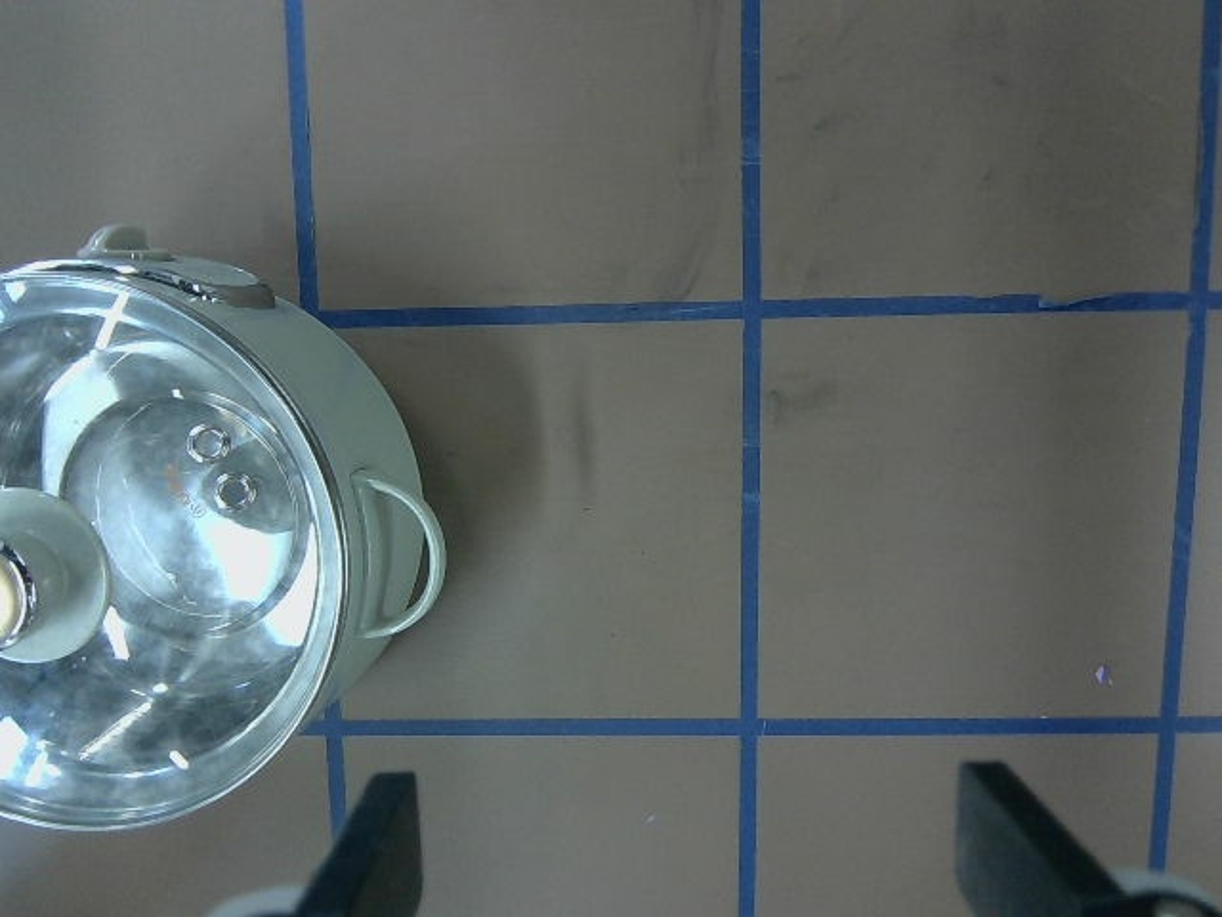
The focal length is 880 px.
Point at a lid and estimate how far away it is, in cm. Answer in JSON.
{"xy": [172, 558], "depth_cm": 44.8}
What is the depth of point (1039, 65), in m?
0.456
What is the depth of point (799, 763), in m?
0.512
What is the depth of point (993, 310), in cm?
47.4
